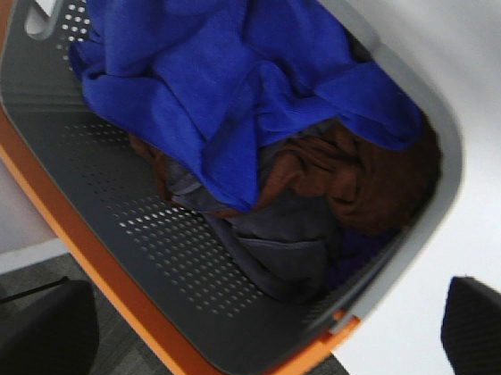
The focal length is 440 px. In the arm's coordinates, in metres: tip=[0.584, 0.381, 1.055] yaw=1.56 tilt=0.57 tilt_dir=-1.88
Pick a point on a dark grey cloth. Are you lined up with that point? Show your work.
Dark grey cloth: at (280, 242)
Going straight down, the gripper lands at: (453, 170)
Error right in the image ≈ -0.128 m
Error up in the image ≈ -0.068 m
Image right, in the arm's axes = (cos(yaw), sin(yaw)) = (cos(1.56), sin(1.56)) = (0.011, 1.000)
Image up, in the arm's axes = (-sin(yaw), cos(yaw)) = (-1.000, 0.011)
Move = error right · image right + error up · image up = -0.128 · (0.011, 1.000) + (-0.068) · (-1.000, 0.011) = (0.067, -0.129) m
Goal = tip + move = (0.584, 0.381) + (0.067, -0.129) = (0.651, 0.252) m
Length of the move = √(0.067² + (-0.129)²) = 0.145 m
Lined up (within 0.02 m)? 0.145 ≥ 0.02, so no
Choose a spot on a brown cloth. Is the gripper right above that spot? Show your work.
Brown cloth: at (370, 183)
Going straight down, the gripper lands at: (453, 170)
Error right in the image ≈ -0.057 m
Error up in the image ≈ -0.010 m
Image right, in the arm's axes = (cos(yaw), sin(yaw)) = (cos(1.56), sin(1.56)) = (0.011, 1.000)
Image up, in the arm's axes = (-sin(yaw), cos(yaw)) = (-1.000, 0.011)
Move = error right · image right + error up · image up = -0.057 · (0.011, 1.000) + (-0.010) · (-1.000, 0.011) = (0.009, -0.057) m
Goal = tip + move = (0.584, 0.381) + (0.009, -0.057) = (0.593, 0.324) m
Length of the move = √(0.009² + (-0.057)²) = 0.058 m
Lined up (within 0.02 m)? 0.058 ≥ 0.02, so no
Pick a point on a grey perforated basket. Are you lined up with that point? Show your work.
Grey perforated basket: at (121, 224)
Going straight down, the gripper lands at: (453, 170)
Error right in the image ≈ -0.253 m
Error up in the image ≈ -0.054 m
Image right, in the arm's axes = (cos(yaw), sin(yaw)) = (cos(1.56), sin(1.56)) = (0.011, 1.000)
Image up, in the arm's axes = (-sin(yaw), cos(yaw)) = (-1.000, 0.011)
Move = error right · image right + error up · image up = -0.253 · (0.011, 1.000) + (-0.054) · (-1.000, 0.011) = (0.051, -0.254) m
Goal = tip + move = (0.584, 0.381) + (0.051, -0.254) = (0.635, 0.127) m
Length of the move = √(0.051² + (-0.254)²) = 0.259 m
Lined up (within 0.02 m)? 0.259 ≥ 0.02, so no
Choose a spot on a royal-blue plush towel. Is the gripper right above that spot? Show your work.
Royal-blue plush towel: at (228, 80)
Going straight down, the gripper lands at: (453, 170)
Error right in the image ≈ -0.198 m
Error up in the image ≈ 0.076 m
Image right, in the arm's axes = (cos(yaw), sin(yaw)) = (cos(1.56), sin(1.56)) = (0.011, 1.000)
Image up, in the arm's axes = (-sin(yaw), cos(yaw)) = (-1.000, 0.011)
Move = error right · image right + error up · image up = -0.198 · (0.011, 1.000) + 0.076 · (-1.000, 0.011) = (-0.078, -0.197) m
Goal = tip + move = (0.584, 0.381) + (-0.078, -0.197) = (0.506, 0.184) m
Length of the move = √((-0.078)² + (-0.197)²) = 0.212 m
Lined up (within 0.02 m)? 0.212 ≥ 0.02, so no
